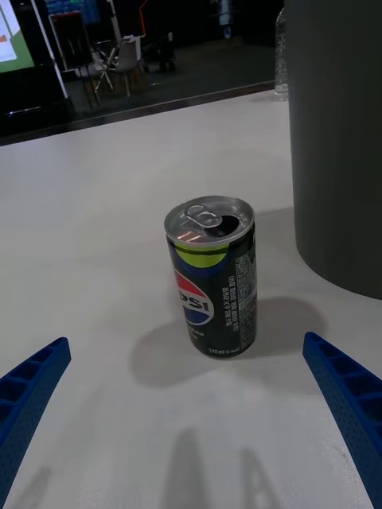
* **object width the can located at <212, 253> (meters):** 0.050
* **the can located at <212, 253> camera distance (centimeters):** 16.9
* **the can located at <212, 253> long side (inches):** 4.5
